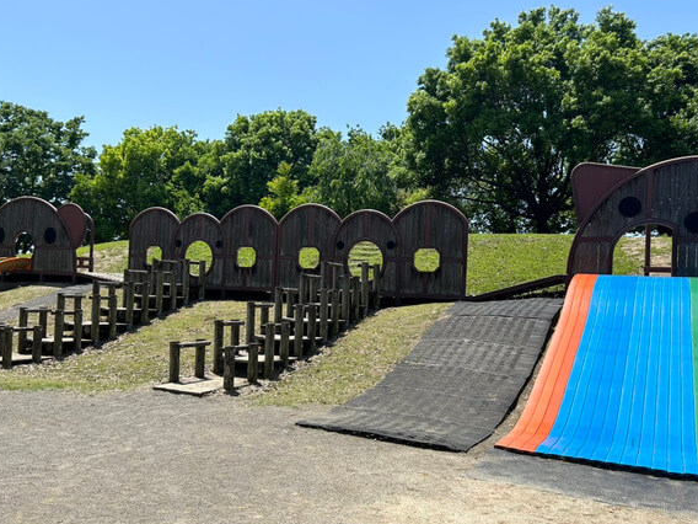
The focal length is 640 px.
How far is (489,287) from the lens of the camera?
884 inches

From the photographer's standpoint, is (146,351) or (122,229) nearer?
(146,351)

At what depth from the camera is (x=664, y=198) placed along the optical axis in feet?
51.7

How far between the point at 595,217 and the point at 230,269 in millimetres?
10774

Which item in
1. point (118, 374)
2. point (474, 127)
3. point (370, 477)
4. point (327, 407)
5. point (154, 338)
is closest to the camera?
point (370, 477)

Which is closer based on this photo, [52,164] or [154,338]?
[154,338]

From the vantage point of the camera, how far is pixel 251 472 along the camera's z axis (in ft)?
21.1

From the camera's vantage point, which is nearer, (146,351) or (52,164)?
(146,351)

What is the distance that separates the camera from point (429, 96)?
35.5 meters

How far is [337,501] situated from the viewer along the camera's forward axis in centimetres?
567

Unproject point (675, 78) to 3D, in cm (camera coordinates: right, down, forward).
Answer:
(1617, -910, 3182)

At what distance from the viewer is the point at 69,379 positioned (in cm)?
1188

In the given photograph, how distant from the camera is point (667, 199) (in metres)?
15.7

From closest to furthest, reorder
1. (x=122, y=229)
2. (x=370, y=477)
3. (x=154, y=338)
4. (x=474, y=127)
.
(x=370, y=477)
(x=154, y=338)
(x=474, y=127)
(x=122, y=229)

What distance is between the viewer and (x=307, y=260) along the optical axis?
104 ft

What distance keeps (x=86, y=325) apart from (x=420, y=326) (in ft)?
24.7

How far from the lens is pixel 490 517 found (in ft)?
17.8

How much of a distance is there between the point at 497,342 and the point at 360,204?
2588 cm

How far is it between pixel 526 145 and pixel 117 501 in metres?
32.1

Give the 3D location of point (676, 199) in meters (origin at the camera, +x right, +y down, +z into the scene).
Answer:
(8.03, -1.52, 15.68)

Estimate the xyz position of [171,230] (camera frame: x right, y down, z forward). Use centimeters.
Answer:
(-598, -105, 2167)

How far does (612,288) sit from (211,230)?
1271 cm

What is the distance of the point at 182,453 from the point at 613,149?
1262 inches
